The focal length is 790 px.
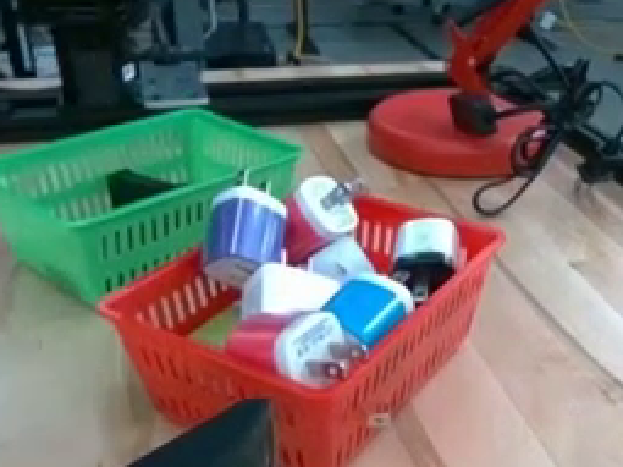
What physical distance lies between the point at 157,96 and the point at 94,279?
0.312 m

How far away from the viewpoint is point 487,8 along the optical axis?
566 millimetres

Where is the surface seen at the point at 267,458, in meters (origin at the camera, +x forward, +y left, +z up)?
(0.104, 0.006, -0.029)

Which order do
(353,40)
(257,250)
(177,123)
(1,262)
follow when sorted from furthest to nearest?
(353,40), (177,123), (1,262), (257,250)

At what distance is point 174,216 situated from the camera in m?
0.428

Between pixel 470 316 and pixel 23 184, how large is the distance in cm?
26.7

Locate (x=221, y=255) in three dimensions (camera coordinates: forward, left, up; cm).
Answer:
(34.6, 3.6, -1.0)

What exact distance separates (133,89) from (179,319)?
1.197 feet

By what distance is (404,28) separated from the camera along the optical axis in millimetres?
4776

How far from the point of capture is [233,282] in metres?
0.357

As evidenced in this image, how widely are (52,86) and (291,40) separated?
3080 mm

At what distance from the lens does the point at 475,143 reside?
584 mm

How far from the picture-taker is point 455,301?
1.136ft

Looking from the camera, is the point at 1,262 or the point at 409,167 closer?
the point at 1,262

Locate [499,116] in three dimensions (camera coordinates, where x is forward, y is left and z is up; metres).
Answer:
(0.579, -0.138, 0.086)

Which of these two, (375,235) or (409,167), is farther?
(409,167)

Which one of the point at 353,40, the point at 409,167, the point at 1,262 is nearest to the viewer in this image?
the point at 1,262

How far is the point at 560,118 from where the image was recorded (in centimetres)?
55.6

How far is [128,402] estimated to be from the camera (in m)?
0.364

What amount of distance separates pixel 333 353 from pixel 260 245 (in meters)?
0.078

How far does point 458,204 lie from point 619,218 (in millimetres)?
110

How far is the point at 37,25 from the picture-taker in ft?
2.151

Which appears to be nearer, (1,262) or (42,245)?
(42,245)
